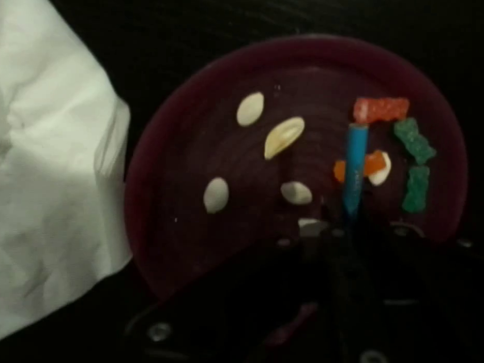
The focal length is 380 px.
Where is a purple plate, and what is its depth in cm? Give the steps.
Position in the image: (311, 72)
Opposite edges: (125, 188), (456, 119)
Span in pixels = √((456 - 125)² + (188 - 119)²) = 338 px
Physical span ≈ 17.5 cm
Depth = focal length × physical span / span in pixels = 380 × 17.5 / 338 = 19.7 cm
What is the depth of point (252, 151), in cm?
20.5
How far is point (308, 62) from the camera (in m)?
0.191
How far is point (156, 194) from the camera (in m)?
0.204
